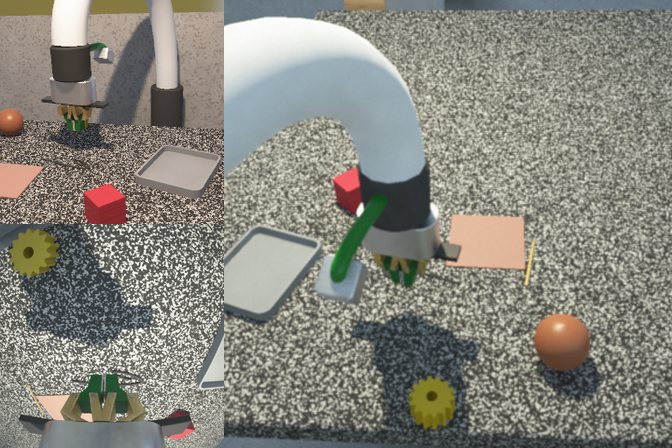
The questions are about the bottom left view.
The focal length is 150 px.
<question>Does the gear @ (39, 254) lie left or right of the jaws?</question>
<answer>left</answer>
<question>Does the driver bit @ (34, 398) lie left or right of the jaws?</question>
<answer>left</answer>
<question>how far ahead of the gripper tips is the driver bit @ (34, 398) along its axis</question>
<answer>4 cm</answer>
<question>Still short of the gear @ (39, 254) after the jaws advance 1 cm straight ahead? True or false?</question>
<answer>true</answer>
